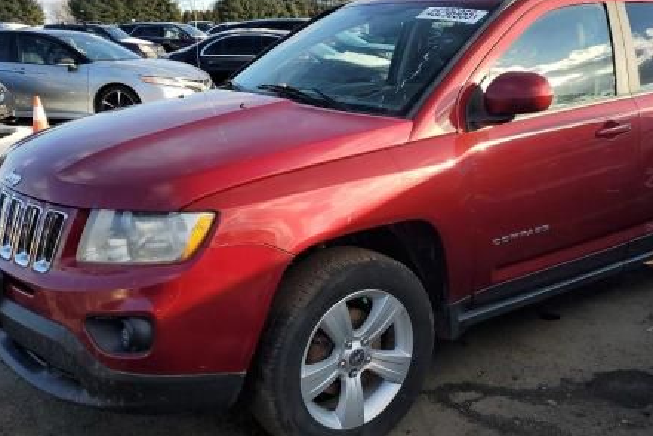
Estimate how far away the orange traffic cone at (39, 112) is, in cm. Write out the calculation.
Opposite edges: (37, 95), (41, 131)
Physical span ≈ 32.3 cm
Span in pixels = √((41 − 37)² + (131 − 95)²) = 36 px
Focal length ≈ 800 px
Distance from the camera = focal length × physical span ÷ span in pixels = 800 × 32.3 ÷ 36 = 717.8 cm
